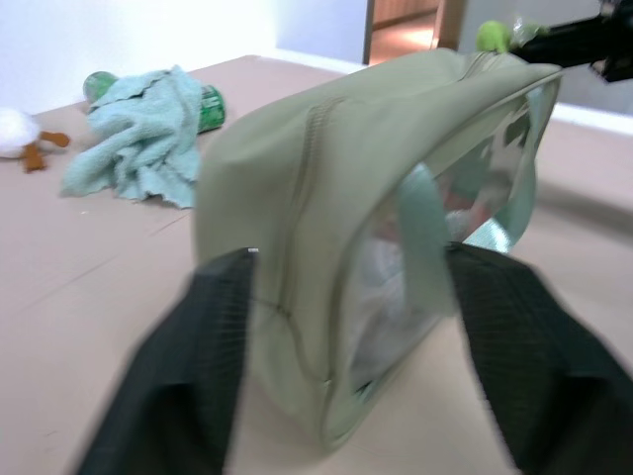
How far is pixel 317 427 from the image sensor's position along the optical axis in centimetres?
17.6

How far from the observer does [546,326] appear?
66 mm

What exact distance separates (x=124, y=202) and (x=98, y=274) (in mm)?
104

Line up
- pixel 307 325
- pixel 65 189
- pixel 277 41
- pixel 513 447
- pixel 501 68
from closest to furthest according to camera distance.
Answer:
1. pixel 513 447
2. pixel 307 325
3. pixel 501 68
4. pixel 65 189
5. pixel 277 41

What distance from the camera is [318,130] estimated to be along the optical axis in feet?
0.436

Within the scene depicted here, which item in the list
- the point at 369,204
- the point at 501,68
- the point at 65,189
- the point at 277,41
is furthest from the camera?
the point at 277,41

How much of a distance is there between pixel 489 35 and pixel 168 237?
1.008 ft

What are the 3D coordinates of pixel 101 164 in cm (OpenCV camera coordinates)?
(-21.4, -7.2, 38.6)

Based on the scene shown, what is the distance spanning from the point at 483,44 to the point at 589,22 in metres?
0.080

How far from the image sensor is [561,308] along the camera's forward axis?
0.225ft

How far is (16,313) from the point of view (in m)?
0.269

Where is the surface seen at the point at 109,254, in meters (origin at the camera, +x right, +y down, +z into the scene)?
(-0.171, 0.014, 0.320)

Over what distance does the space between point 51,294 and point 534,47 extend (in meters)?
0.410

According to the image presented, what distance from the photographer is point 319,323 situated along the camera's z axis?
14.5 cm

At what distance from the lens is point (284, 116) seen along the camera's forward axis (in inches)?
5.64

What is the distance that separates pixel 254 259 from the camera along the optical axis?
0.106m

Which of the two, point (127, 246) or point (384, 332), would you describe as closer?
point (384, 332)

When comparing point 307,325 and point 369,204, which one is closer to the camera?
point 369,204

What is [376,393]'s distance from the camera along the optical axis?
0.705ft

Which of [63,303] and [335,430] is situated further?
[63,303]

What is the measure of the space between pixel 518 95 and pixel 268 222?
132 millimetres

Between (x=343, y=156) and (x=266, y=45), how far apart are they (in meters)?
0.903

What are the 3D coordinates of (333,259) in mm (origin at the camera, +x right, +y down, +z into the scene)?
(6, 7, 131)
